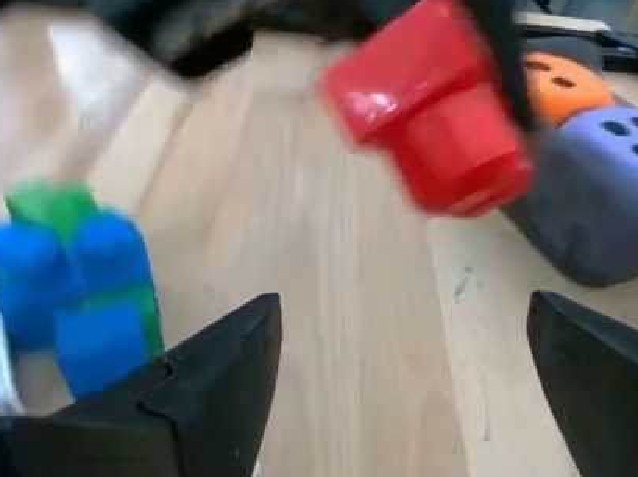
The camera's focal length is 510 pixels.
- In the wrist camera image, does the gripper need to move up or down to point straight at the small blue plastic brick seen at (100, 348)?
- To point right at the small blue plastic brick seen at (100, 348), the image-frame shift for the gripper is down.
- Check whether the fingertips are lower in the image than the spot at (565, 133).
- Yes.
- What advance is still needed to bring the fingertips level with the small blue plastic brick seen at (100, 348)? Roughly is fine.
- The approach depth from the fingertips to the small blue plastic brick seen at (100, 348) is about 78 millimetres.
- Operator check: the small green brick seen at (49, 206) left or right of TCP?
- The small green brick seen at (49, 206) is positioned to the gripper's left.
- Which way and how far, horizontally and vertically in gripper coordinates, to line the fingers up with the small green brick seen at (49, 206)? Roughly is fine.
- In the end effector's frame, pointing the fingers straight at the small green brick seen at (49, 206) calls for a shift of 175 millimetres to the left and 29 millimetres down.
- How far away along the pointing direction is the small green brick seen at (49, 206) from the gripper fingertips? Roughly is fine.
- Measured along the approach axis, the fingertips are short of the small green brick seen at (49, 206) by 160 millimetres.
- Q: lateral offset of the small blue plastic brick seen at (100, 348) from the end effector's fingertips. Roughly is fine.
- With respect to the gripper tips, the lateral displacement of the small blue plastic brick seen at (100, 348) is 114 millimetres to the left.
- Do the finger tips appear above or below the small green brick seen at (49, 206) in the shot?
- The finger tips appear below the small green brick seen at (49, 206) in the shot.
